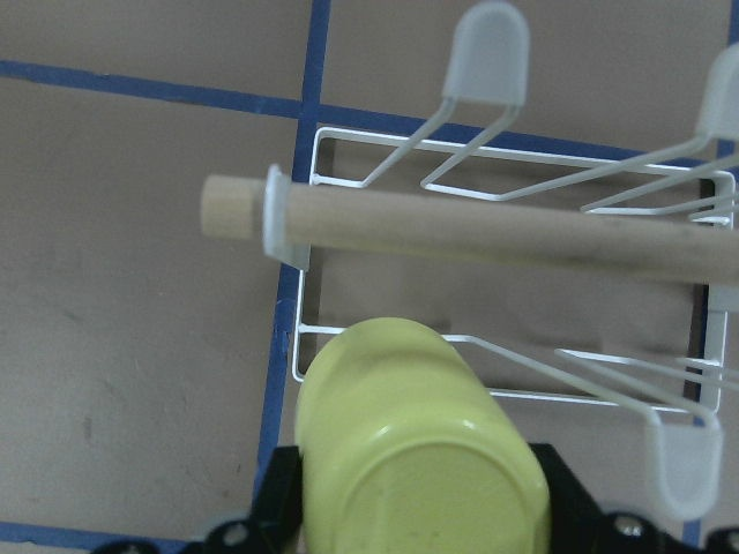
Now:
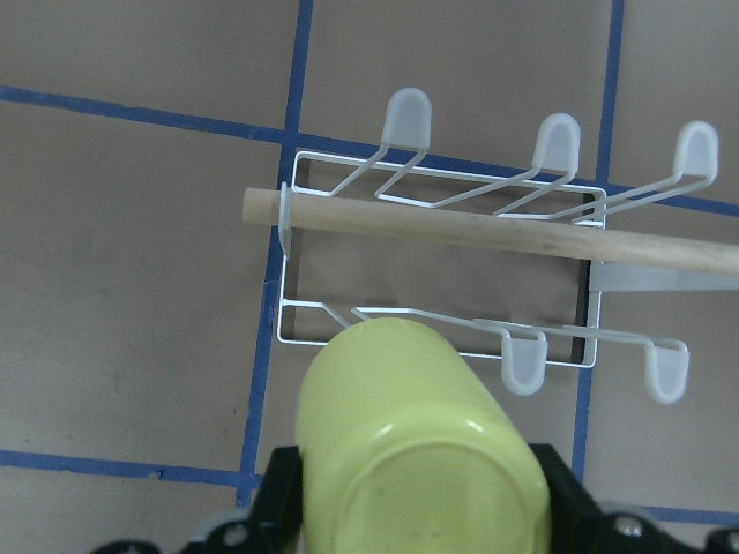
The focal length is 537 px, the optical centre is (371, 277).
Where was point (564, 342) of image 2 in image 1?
[672, 383]
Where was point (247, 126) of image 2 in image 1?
[253, 97]
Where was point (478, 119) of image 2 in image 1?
[558, 82]
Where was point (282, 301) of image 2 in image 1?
[299, 327]
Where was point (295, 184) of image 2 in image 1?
[314, 171]
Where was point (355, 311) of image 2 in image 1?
hidden
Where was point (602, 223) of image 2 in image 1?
[729, 220]
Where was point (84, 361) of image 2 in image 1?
[48, 404]
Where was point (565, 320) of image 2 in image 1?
[675, 349]
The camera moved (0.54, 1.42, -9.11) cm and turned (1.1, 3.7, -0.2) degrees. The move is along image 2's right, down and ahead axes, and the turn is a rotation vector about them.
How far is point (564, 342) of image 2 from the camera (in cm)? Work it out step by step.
In image 1: (672, 383)
Lens distortion: small
Without the rotation = (672, 383) rotated by (-1.1, -3.7, 0.2) degrees = (629, 391)
Shift in x = 629 - 564 = 65 px
Pixels from centre = 629 - 371 = 258 px
Depth = (focal length * move right - pixels from centre * move ahead) / shift = (537 * 0.54 - 258 * (-9.11)) / 65 = (289.98 - (-2350.38)) / 65 = 2640.36 / 65 = 40.6 cm
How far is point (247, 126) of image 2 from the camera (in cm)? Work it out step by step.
In image 1: (253, 97)
Lens distortion: small
Without the rotation = (253, 97) rotated by (-1.1, -3.7, 0.2) degrees = (218, 105)
Shift in x = 218 - 247 = -29 px
Pixels from centre = 218 - 371 = -153 px
Depth = (focal length * move right - pixels from centre * move ahead) / shift = (537 * 0.54 - (-153) * (-9.11)) / (-29) = (289.98 - 1393.83) / (-29) = -1103.85 / (-29) = 38.1 cm
